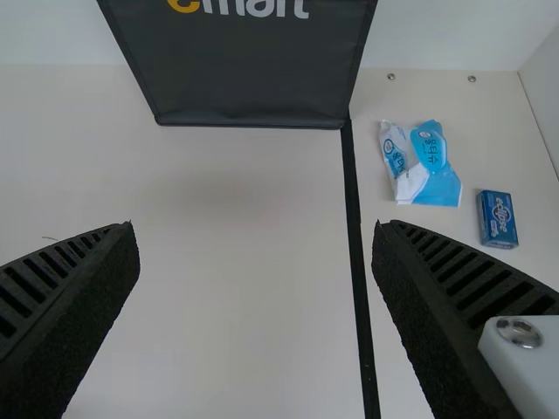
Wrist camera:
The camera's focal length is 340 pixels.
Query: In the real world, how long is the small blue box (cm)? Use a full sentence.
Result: Based on the photo, the length of the small blue box is estimated at 8 centimeters.
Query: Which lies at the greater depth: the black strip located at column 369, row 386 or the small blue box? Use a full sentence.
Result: Between the black strip located at column 369, row 386 and the small blue box, the object deeper in the scene is the small blue box.
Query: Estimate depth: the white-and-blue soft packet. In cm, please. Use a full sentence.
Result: Looking through the camera, the white-and-blue soft packet is about 44 centimeters away.
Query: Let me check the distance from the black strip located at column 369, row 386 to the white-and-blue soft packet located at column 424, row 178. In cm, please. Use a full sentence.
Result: A string stretched from the black strip located at column 369, row 386 to the white-and-blue soft packet located at column 424, row 178 would measure 26 centimeters.
